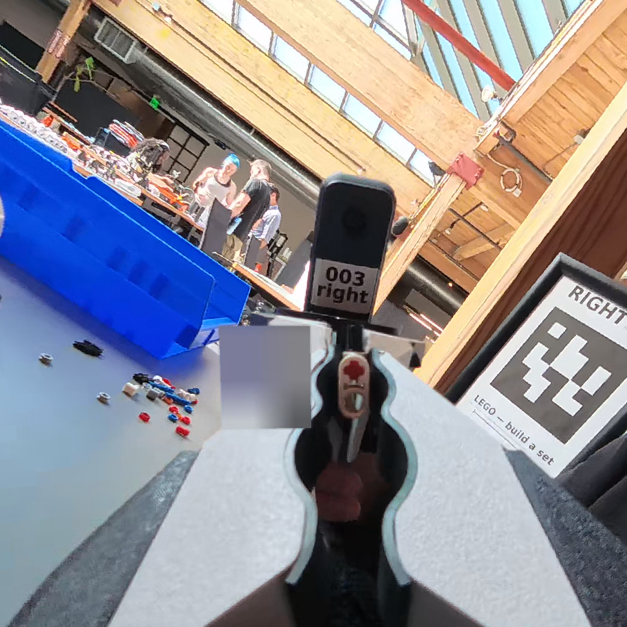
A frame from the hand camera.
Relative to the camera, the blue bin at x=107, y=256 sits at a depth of 50.5 centimetres.
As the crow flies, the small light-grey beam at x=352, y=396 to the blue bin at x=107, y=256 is 43.8 centimetres.
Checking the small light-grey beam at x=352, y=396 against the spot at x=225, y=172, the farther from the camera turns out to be the spot at x=225, y=172.
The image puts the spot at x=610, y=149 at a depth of 85.1 centimetres.
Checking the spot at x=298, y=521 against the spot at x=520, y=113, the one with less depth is the spot at x=298, y=521.
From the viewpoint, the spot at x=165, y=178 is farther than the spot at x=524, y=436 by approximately 449.0 centimetres.
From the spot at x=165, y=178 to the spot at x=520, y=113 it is 330.4 centimetres.
